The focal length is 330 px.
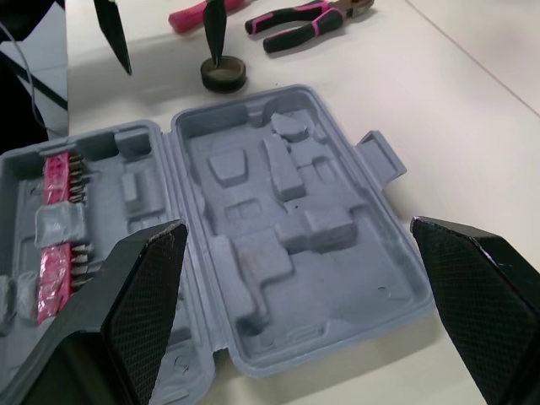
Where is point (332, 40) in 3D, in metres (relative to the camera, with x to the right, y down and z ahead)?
(0.062, -0.176, 0.349)

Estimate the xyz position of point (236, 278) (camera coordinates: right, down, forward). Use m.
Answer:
(-0.021, 0.043, 0.191)

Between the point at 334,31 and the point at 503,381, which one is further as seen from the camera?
the point at 334,31

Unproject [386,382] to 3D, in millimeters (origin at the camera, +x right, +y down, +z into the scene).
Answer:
(59, 94, 172)

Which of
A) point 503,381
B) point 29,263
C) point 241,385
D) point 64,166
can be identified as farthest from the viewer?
point 64,166

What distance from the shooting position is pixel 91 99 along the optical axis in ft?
0.97

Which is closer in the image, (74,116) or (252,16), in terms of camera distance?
(74,116)

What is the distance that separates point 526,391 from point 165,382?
0.15m

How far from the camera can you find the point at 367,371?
175mm

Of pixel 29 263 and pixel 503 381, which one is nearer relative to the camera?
pixel 503 381

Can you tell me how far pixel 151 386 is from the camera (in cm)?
7.1

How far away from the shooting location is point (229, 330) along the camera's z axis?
6.76 inches

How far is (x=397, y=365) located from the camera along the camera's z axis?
176 millimetres

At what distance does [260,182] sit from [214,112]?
7.3 cm

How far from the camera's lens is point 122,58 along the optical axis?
0.865 feet

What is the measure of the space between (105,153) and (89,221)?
0.198ft

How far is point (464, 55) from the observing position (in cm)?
33.7

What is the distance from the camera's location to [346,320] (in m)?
0.18

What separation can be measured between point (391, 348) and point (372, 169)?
0.11 meters

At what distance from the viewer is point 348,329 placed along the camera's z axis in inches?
6.95

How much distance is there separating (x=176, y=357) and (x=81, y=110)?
23.6cm

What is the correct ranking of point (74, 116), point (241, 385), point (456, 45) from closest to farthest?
point (241, 385) → point (74, 116) → point (456, 45)

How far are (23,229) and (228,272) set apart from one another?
147mm
